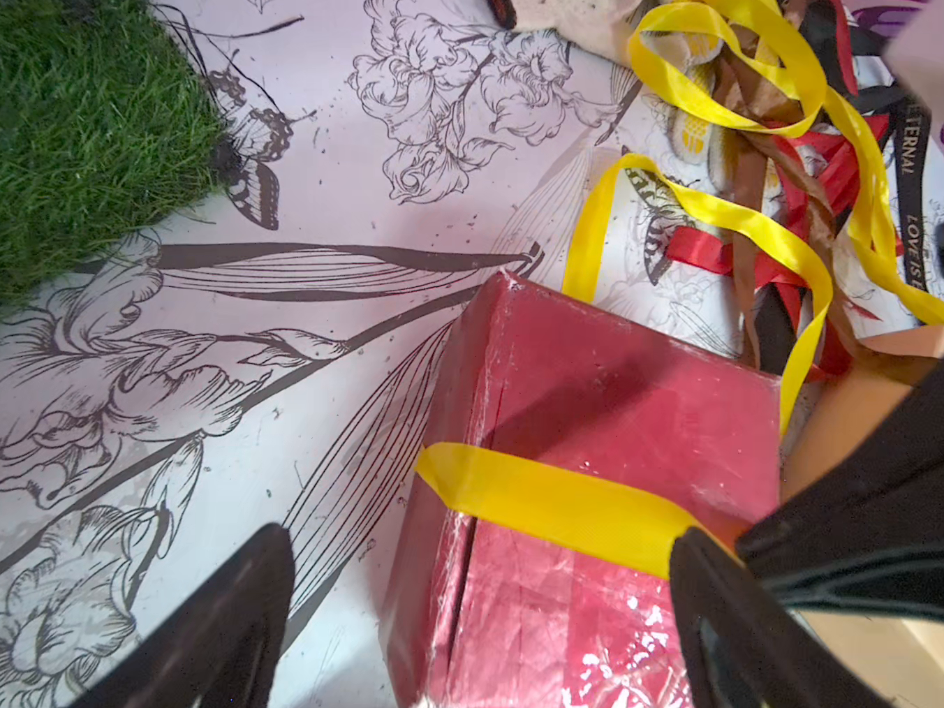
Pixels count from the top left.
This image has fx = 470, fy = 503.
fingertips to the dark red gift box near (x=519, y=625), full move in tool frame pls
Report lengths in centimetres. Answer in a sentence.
From the current fingertip position, the dark red gift box near (x=519, y=625) is reached by moving 1.1 cm to the right, 6.5 cm down and 2.3 cm forward.
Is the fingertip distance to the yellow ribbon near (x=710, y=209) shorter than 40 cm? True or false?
True
